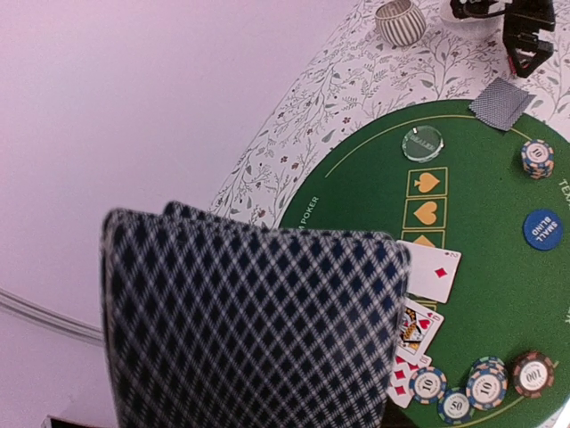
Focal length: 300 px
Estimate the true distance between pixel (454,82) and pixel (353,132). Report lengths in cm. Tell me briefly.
Just about 19.7 cm.
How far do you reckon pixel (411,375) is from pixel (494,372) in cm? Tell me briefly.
About 9.0 cm, straight-line.
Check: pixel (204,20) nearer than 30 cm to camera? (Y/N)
N.
